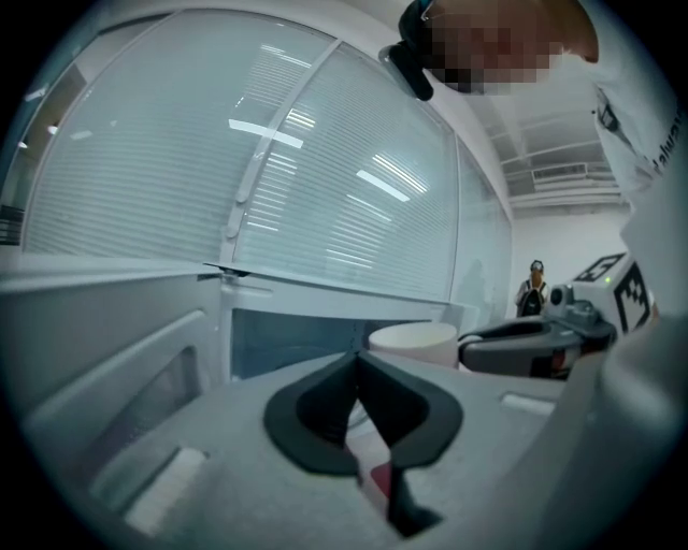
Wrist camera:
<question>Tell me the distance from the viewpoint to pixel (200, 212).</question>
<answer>Roughly 32.6 centimeters from the viewpoint.</answer>
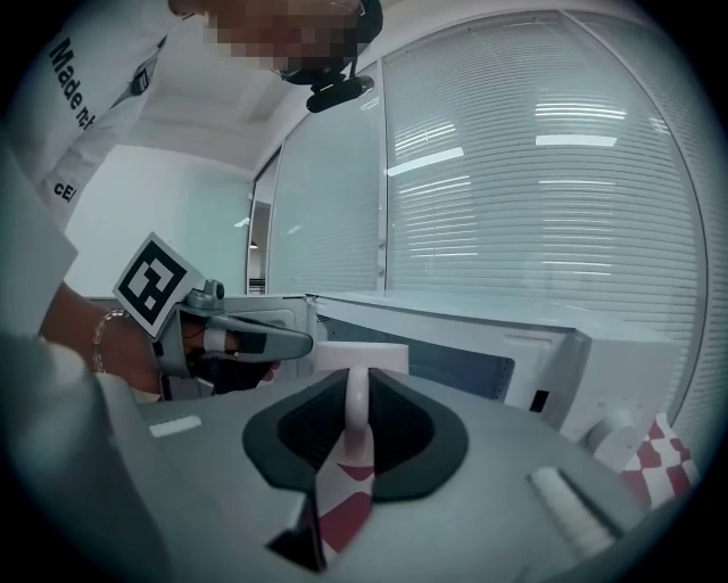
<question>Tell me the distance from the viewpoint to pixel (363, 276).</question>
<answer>Roughly 65.8 centimeters from the viewpoint.</answer>
